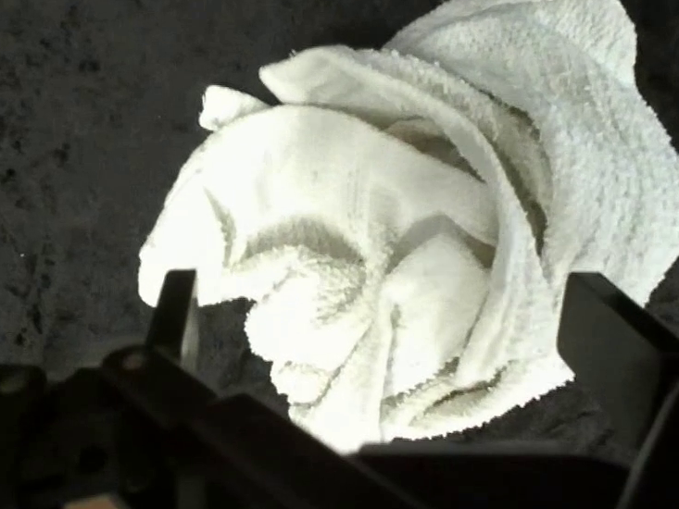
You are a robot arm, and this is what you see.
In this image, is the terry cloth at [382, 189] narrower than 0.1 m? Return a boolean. False
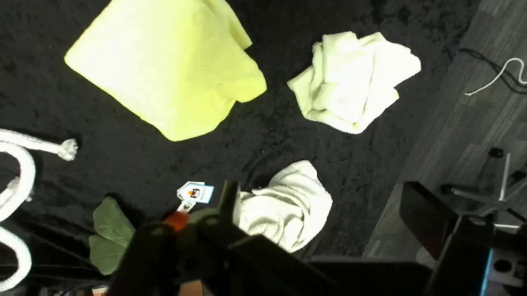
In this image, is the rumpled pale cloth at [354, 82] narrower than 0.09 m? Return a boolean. False
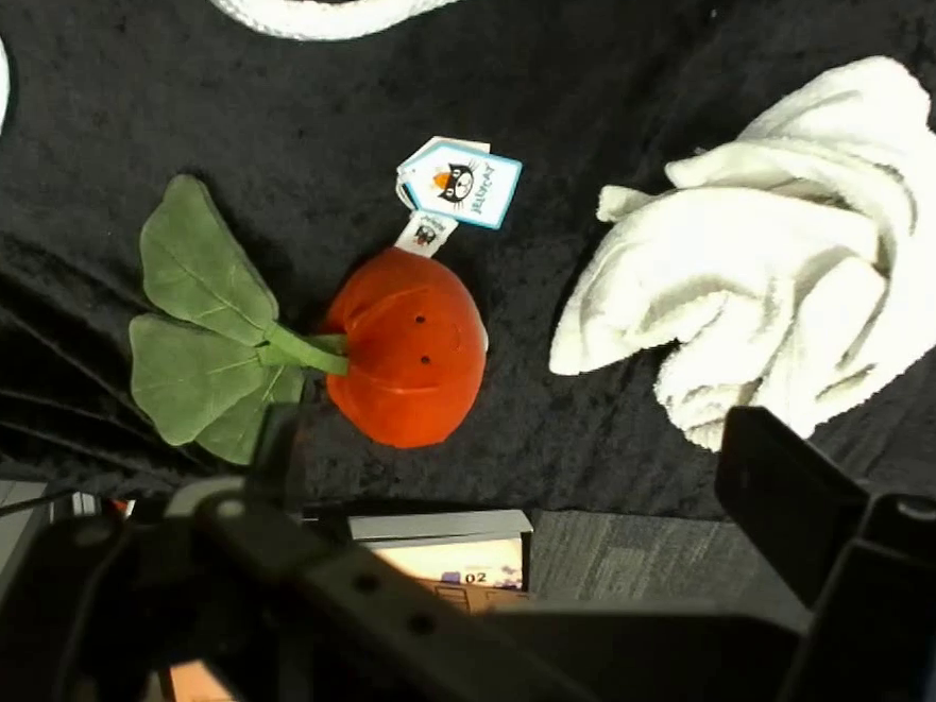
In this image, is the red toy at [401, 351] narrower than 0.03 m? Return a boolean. False
